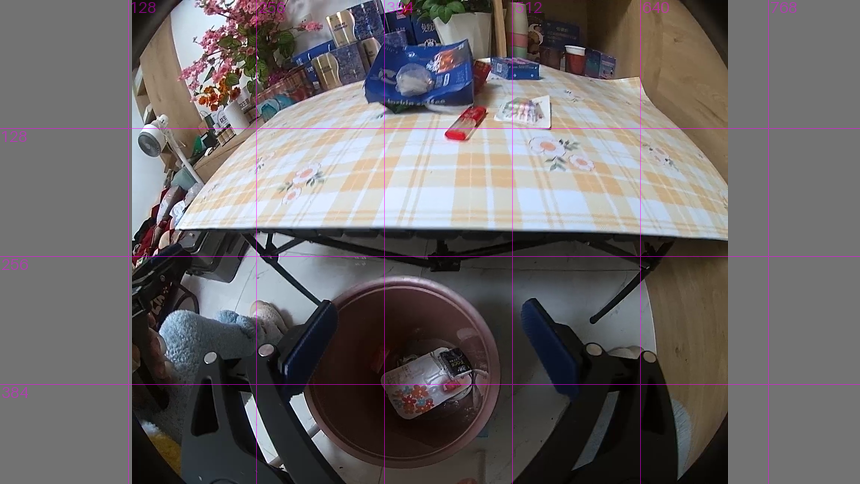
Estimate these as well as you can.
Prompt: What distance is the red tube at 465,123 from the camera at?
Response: Around 9.0 inches.

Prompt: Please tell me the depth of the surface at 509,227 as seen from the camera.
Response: The depth is 5.7 inches.

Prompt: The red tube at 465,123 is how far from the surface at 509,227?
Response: ~5.7 inches

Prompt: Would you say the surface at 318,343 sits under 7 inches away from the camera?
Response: Yes

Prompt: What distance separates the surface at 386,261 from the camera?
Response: The camera is 29.3 inches from the surface at 386,261.

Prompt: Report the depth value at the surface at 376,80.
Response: 9.7 inches from the camera.

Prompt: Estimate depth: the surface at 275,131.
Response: Looks like 16.3 inches.

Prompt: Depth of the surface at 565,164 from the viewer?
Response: The surface at 565,164 sits about 7.0 inches away.

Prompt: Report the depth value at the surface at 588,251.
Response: It's roughly 25.3 inches from the lens.

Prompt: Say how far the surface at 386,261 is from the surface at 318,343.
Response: Best guess: 26.4 inches.

